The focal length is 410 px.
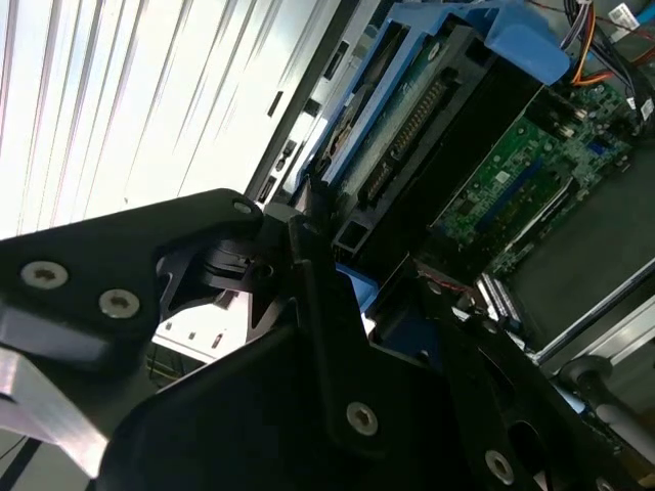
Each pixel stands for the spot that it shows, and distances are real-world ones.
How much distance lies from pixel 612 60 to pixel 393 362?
405 mm

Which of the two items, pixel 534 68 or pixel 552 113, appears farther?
pixel 552 113

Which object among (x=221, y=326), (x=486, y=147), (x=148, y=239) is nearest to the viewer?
(x=148, y=239)

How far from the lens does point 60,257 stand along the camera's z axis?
70 mm

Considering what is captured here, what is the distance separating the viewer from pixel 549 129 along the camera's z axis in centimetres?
43.7

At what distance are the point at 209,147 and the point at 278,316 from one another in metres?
0.439

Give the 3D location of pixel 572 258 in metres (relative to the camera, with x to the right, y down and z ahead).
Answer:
(0.273, 0.016, 0.444)

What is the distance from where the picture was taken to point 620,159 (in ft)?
1.463

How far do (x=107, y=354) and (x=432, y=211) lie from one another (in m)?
0.092

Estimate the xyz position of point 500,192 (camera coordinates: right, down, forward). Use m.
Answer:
(0.209, -0.061, 0.483)

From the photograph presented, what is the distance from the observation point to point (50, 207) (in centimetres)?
54.6

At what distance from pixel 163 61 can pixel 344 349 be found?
18.21 inches

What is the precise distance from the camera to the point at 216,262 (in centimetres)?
10.5

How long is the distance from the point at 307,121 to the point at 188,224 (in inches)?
8.85

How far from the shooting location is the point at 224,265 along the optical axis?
10.6 centimetres

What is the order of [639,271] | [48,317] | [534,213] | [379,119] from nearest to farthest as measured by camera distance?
[48,317], [379,119], [639,271], [534,213]

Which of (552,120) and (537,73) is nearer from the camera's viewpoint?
(537,73)

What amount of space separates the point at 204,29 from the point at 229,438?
457 mm

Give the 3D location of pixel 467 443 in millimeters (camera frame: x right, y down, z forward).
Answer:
(25, 35, 70)

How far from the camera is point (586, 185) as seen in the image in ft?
1.548

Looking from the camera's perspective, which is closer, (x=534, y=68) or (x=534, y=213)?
(x=534, y=68)

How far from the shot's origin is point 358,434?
62mm

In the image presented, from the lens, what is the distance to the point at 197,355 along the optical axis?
0.685 meters
